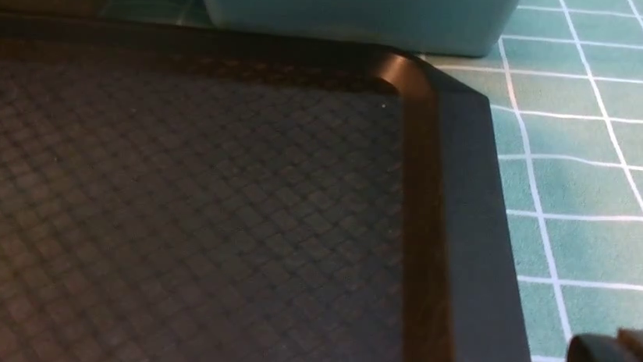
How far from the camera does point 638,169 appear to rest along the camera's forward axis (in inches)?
13.45

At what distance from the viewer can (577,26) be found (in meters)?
0.446

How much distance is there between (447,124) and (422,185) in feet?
0.100

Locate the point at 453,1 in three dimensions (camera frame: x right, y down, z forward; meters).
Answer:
(0.071, -0.096, 0.378)

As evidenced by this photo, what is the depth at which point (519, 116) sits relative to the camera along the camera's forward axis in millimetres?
372

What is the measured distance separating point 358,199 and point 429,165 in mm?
35

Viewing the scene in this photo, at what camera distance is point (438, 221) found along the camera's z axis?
26.6 centimetres

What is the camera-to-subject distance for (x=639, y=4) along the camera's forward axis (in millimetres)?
472

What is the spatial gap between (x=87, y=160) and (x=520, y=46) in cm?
25.6

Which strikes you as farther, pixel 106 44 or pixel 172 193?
pixel 106 44

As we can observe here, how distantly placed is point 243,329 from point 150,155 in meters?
0.111

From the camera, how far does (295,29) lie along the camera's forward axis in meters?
0.408

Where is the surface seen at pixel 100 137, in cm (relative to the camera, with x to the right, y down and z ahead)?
(-10.3, -2.0, 33.9)

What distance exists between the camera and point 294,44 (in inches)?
15.50

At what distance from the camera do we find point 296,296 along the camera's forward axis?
27.0 centimetres

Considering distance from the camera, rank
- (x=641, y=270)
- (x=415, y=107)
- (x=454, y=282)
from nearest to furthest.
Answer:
(x=454, y=282)
(x=641, y=270)
(x=415, y=107)

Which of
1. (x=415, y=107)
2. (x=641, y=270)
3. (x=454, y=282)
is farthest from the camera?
(x=415, y=107)

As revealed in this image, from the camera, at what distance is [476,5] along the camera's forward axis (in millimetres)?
379

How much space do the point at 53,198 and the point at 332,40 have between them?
0.595ft

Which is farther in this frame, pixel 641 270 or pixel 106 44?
pixel 106 44

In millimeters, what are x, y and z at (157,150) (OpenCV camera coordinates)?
(-76, -14, 334)

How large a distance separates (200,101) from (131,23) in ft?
0.236

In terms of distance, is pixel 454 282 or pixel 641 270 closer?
pixel 454 282
